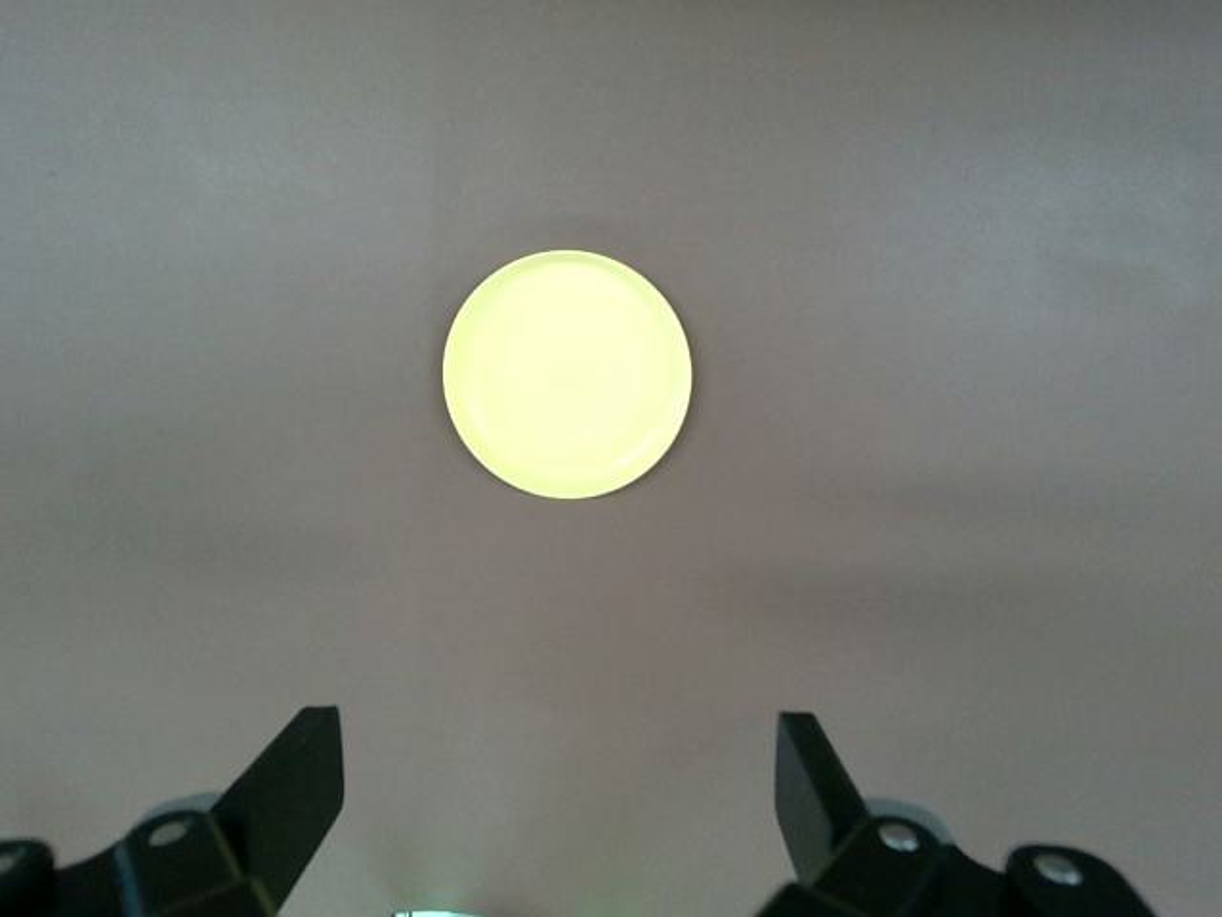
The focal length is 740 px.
(1) Width across the yellow plate @ [566, 373], please. (Unit: inches) No need to be exact.
Solution: 7 inches
(2) Report the depth value at the yellow plate @ [566, 373]. (Unit: inches) No need to be exact.
Solution: 22 inches
